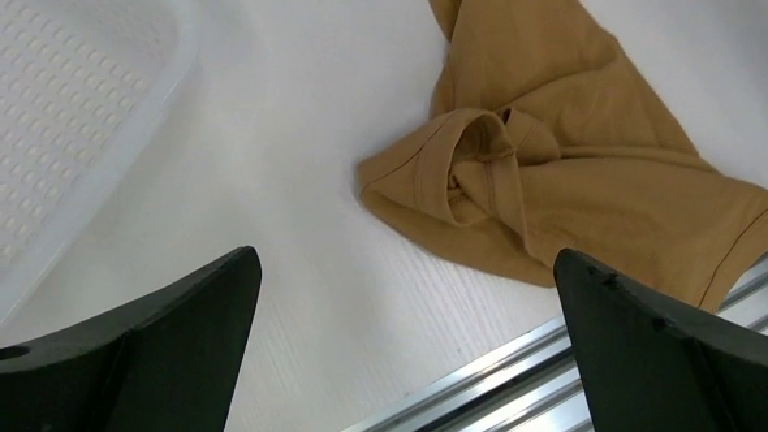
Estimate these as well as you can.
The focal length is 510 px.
How far am I from the white basket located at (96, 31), measured at the fingertips? (in cm) Round it.
Answer: 34 cm
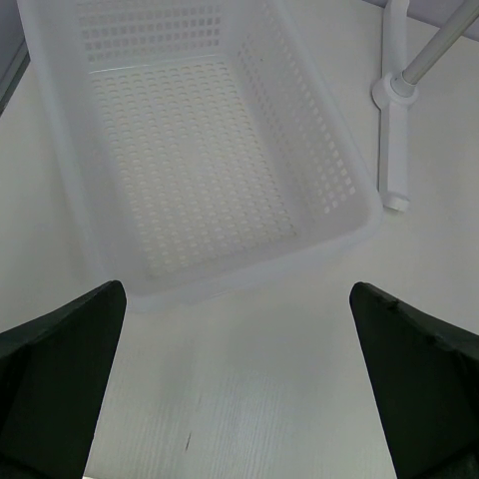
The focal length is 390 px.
How far am I from the white basket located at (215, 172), measured at the fingertips? (in cm) Round it.
Answer: 32 cm
